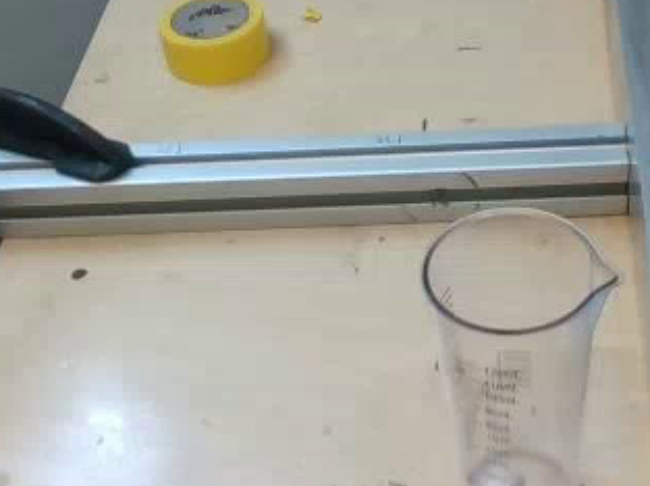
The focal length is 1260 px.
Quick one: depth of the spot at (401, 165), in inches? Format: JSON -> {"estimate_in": 21.2}
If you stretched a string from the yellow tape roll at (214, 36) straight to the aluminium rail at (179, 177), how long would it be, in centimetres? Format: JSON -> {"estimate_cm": 12.1}
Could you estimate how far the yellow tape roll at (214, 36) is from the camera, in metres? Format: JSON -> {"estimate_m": 0.643}
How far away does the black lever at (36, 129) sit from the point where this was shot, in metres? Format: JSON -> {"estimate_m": 0.558}
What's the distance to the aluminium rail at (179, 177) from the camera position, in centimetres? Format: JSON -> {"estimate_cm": 55.0}
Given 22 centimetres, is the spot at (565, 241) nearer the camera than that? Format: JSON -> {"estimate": false}
